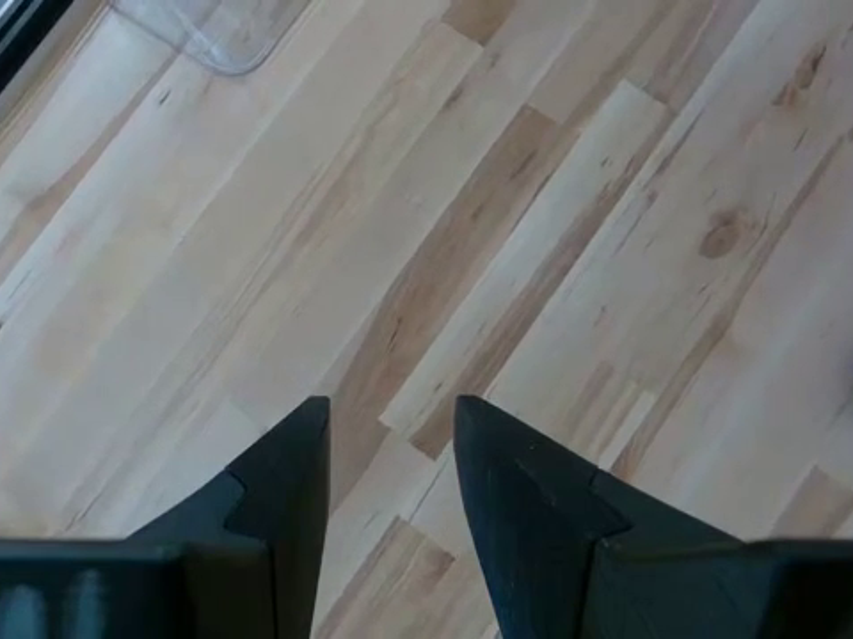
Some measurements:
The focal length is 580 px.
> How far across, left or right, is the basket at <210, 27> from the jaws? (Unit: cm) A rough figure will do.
left by 11
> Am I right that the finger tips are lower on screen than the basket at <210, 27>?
yes
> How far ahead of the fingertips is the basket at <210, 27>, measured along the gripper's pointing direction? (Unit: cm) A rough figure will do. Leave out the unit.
37
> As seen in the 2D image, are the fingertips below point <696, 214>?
yes
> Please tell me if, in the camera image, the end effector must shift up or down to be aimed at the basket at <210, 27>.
up
